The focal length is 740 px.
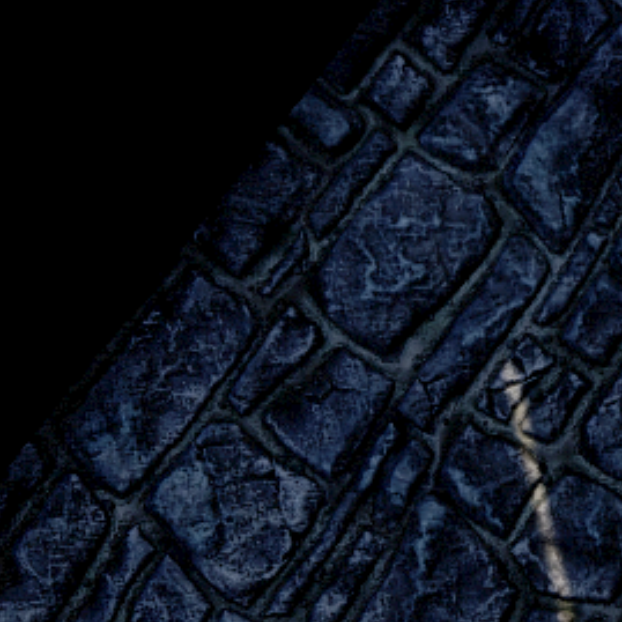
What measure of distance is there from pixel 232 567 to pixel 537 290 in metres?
2.54

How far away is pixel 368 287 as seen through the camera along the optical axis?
14.5ft

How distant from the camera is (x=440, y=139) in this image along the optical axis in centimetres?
484

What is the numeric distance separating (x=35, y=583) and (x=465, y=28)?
423cm

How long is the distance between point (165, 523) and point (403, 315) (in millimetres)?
1809

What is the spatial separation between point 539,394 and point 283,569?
191cm

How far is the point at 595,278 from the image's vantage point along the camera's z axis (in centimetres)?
482

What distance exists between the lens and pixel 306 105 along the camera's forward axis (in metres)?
4.67

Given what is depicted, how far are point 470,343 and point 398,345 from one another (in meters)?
0.47

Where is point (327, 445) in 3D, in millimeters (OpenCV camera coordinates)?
(92, 762, 4045)

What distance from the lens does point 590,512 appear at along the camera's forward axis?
170 inches

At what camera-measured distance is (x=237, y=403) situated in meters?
4.00

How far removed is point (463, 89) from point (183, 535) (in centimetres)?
331

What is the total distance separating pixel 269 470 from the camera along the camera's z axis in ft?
12.9

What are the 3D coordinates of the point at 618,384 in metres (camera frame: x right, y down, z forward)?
(1.97, 0.49, 4.62)

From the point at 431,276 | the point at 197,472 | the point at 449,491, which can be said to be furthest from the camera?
the point at 431,276

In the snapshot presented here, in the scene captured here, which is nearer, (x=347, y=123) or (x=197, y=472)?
(x=197, y=472)

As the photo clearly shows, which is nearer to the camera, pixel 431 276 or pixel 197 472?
pixel 197 472

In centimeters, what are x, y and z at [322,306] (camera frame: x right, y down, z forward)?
(7, 0, 430)

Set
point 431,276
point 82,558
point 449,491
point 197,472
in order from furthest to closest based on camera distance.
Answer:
point 431,276 → point 449,491 → point 197,472 → point 82,558

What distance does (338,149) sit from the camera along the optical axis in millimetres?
4633

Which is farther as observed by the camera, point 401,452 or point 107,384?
point 401,452

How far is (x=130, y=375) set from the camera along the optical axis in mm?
3912
